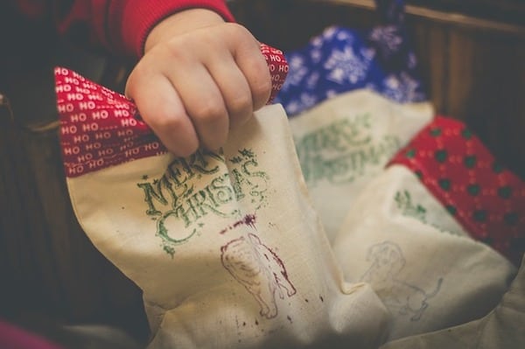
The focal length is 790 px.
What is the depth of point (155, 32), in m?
0.401
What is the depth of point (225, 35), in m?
0.354
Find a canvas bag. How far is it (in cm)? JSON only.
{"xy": [437, 232], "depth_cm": 45.2}
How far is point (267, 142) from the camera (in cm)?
37.7
